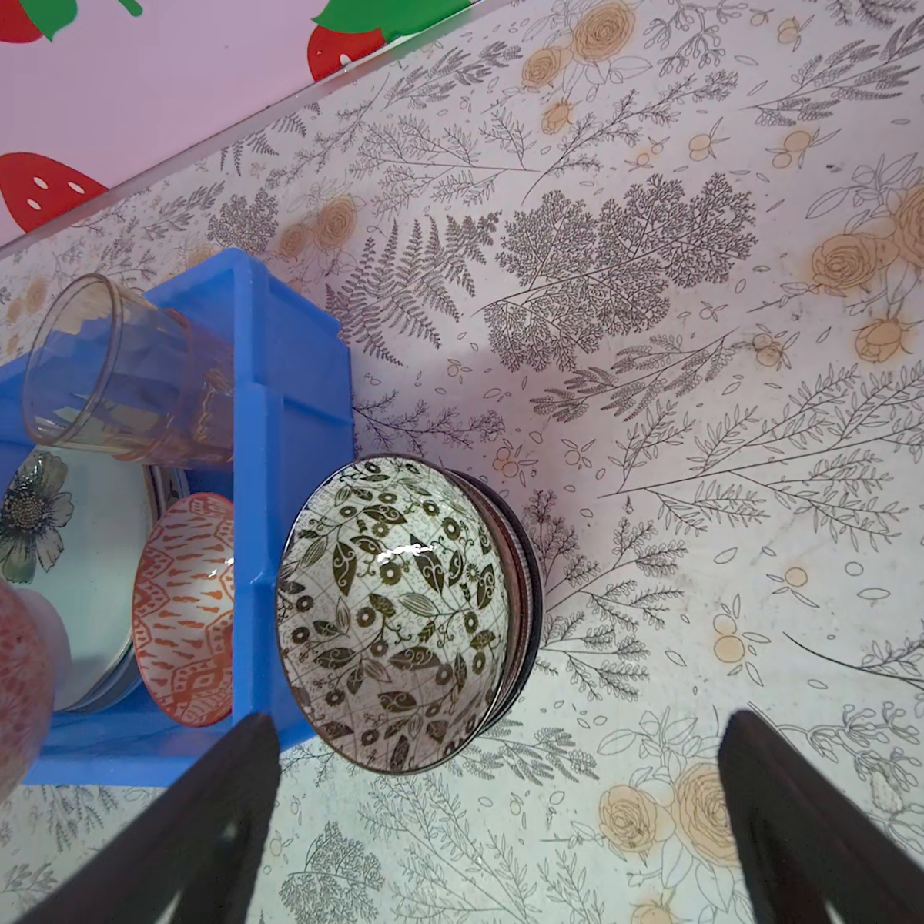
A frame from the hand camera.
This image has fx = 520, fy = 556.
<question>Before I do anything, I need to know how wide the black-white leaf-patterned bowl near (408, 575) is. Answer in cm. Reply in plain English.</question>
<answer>Somewhere near 11.9 centimeters.</answer>
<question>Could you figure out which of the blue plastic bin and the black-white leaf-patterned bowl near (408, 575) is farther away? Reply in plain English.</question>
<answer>The blue plastic bin sits farther back.</answer>
